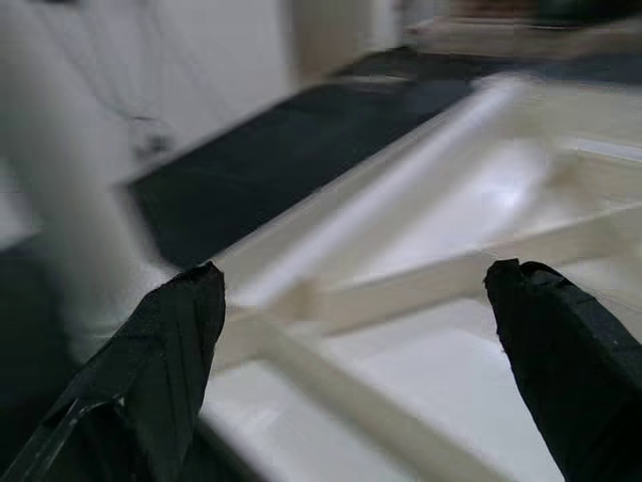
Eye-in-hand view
Distance from the spot at (293, 363) to the spot at (132, 438) (centimetres)? Leave out the unit. 15.8
What is the distance between the spot at (189, 389) and the spot at (624, 398), measured point to point (centimetres)? Leave out the unit. 7.3
Which is nearer in depth, the spot at (565, 322) or the spot at (300, 408)? spot at (565, 322)
For this image, determine the depth of the spot at (132, 438). (in centimetres) Leave out the unit. 6.0
does the spot at (145, 367) sit further than 4 cm away from the lens
Reply YES or NO. YES.
Need depth of the spot at (624, 398) from the camera. (in centimetres) Leave out the unit. 6.0
